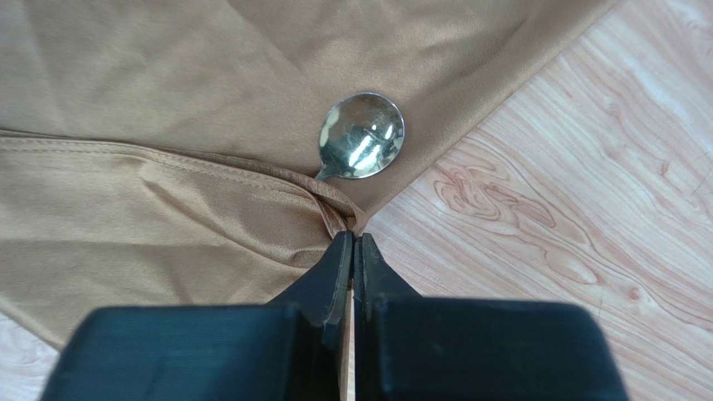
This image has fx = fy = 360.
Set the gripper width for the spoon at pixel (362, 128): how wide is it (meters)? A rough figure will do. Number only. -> 0.04
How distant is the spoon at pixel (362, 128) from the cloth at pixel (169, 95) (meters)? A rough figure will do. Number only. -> 0.10
